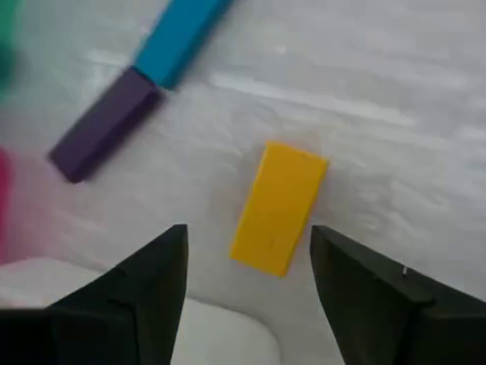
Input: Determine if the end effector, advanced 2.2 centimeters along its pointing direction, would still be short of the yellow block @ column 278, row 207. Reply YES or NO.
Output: YES
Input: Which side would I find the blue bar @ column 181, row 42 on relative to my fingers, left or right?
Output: Hmm, left.
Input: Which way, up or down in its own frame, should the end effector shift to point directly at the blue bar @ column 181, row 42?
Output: Shift up.
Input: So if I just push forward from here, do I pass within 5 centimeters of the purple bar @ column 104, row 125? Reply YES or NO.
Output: NO
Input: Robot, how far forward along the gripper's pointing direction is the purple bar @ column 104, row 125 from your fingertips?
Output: I'd say 9.6 centimeters.
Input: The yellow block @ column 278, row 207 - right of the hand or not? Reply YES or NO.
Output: YES
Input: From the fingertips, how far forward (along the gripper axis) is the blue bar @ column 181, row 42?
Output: Roughly 9.8 centimeters ahead of the tips.
